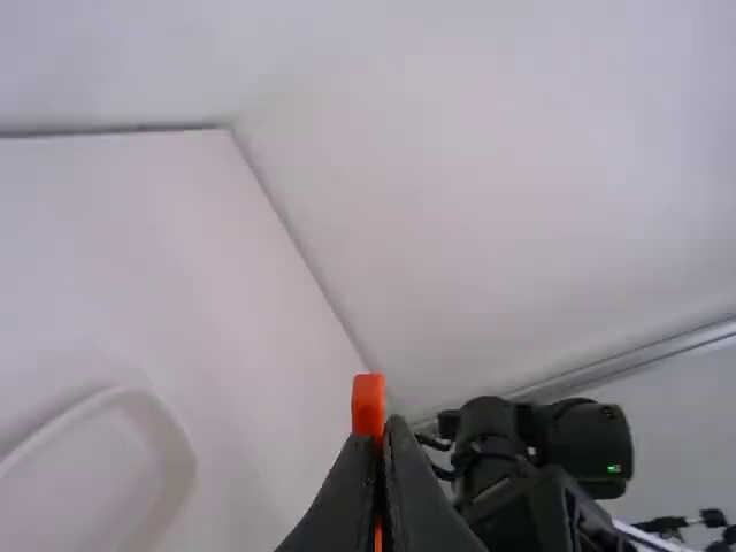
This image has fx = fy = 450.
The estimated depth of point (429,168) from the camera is 864 mm.
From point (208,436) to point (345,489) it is 545 mm.
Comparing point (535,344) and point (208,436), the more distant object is point (535,344).
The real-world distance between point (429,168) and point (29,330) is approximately 671 mm.
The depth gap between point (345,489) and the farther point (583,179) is 750 mm.
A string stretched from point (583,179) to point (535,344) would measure 341 mm.
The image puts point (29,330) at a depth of 412 mm.
